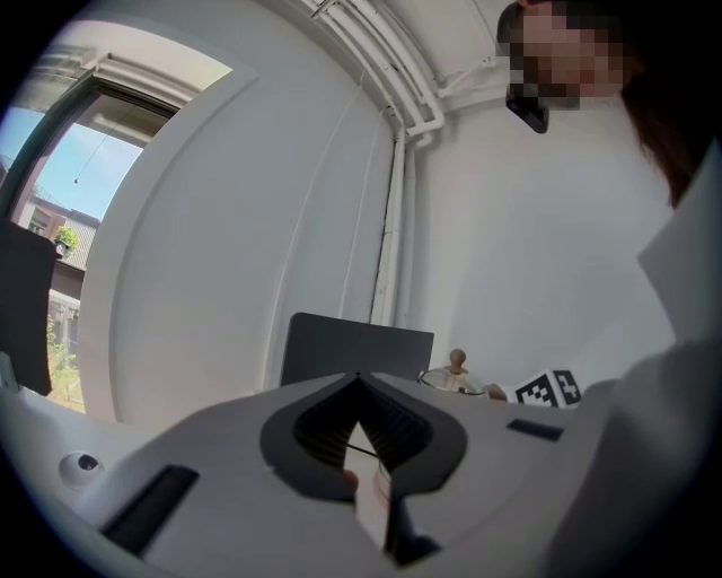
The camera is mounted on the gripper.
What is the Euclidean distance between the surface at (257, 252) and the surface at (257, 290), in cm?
11.8 centimetres or so.
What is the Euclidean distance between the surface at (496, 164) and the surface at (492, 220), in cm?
60.6 centimetres or so.
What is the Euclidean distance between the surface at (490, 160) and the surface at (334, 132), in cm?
138.1 centimetres or so.
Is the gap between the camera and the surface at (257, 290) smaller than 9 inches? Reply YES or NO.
NO
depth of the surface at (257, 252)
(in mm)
Roughly 473 millimetres.
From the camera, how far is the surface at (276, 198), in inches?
Estimated at 19.9 inches.
